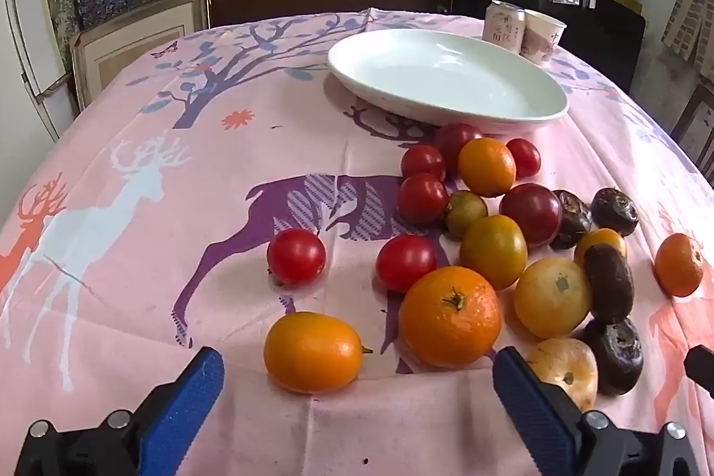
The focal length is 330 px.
(1) Of the pink deer tablecloth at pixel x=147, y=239 and the yellow-orange fruit, which lies nearer to the camera?
1. the pink deer tablecloth 2. the yellow-orange fruit
Solution: 2
(2) Does the yellow-orange fruit stretch wider than 6.1 centimeters?
1. Yes 2. No
Solution: 2
(3) Any idea how far the yellow-orange fruit at pixel x=312, y=352 is from the pink deer tablecloth?
1. 25.1 centimeters 2. 15.0 centimeters
Solution: 2
